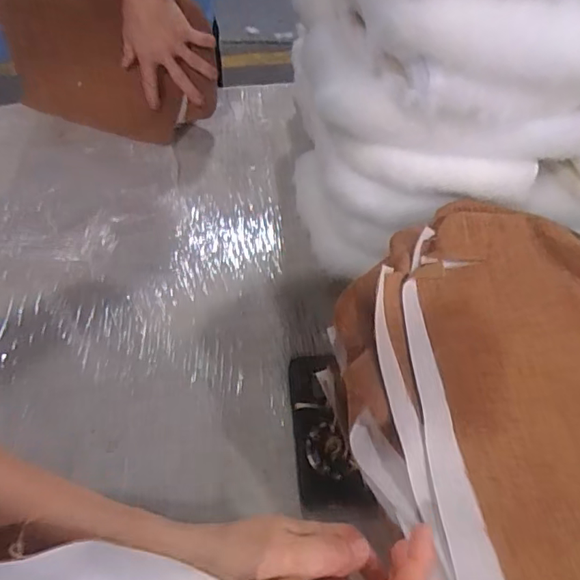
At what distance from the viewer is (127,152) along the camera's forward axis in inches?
31.54

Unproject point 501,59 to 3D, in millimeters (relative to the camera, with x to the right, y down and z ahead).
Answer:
(178, -196, 429)

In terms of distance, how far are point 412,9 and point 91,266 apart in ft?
1.667

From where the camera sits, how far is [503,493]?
43.9cm

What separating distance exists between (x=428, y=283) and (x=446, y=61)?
8.02 inches

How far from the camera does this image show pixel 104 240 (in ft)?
2.289

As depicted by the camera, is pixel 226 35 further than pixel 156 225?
Yes

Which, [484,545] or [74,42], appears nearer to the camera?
[484,545]

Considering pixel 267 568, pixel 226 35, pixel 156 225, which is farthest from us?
pixel 226 35

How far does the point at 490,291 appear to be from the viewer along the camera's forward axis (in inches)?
20.23

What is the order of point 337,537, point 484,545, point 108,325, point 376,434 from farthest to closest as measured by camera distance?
1. point 108,325
2. point 376,434
3. point 484,545
4. point 337,537

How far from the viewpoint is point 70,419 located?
57.2 cm

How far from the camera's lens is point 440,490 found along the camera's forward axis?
433 mm

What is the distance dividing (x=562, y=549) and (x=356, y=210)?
1.230 feet

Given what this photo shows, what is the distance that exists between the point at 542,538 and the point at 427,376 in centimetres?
14.3

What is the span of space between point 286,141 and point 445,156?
1.329ft

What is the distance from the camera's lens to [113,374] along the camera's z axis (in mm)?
617

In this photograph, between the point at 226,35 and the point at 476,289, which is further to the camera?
the point at 226,35

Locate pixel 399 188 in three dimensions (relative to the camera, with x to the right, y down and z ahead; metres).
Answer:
(0.123, -0.115, 0.575)

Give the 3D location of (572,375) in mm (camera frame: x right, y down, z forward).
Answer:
(258, 77, 493)

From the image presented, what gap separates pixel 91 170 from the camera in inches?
31.37

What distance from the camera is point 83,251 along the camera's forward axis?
0.686m

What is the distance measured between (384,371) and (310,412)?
149mm
